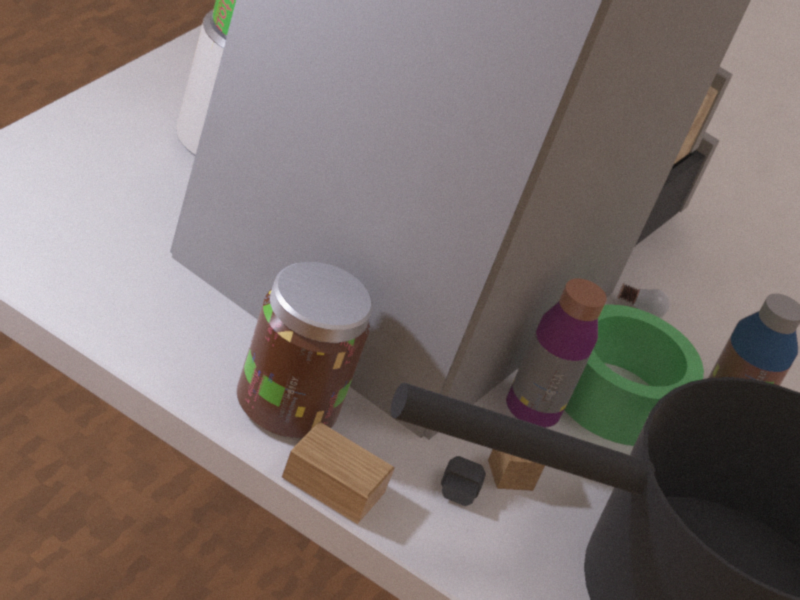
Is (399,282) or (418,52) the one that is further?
(399,282)

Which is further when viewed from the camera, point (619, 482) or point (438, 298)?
point (438, 298)

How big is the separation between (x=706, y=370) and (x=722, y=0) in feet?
1.04

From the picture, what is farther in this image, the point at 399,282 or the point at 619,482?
the point at 399,282

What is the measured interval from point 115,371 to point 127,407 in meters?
0.03

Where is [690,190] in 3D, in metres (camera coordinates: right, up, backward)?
(0.250, 0.094, -1.494)

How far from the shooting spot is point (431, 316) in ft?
3.79

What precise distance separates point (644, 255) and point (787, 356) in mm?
218

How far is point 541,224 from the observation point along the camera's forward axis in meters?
1.13

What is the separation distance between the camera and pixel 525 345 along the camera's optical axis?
127.4 centimetres

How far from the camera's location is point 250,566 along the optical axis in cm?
201.0

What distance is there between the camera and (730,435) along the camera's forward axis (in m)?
1.20

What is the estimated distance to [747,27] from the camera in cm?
185.6

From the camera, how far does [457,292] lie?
3.723 feet

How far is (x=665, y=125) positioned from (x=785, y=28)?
699 millimetres

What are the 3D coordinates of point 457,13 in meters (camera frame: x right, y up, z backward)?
(0.035, 0.173, -1.050)

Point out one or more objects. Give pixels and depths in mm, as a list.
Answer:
- block (338, 472): 1114 mm
- bottle (557, 355): 1208 mm

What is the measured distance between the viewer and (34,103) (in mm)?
2587
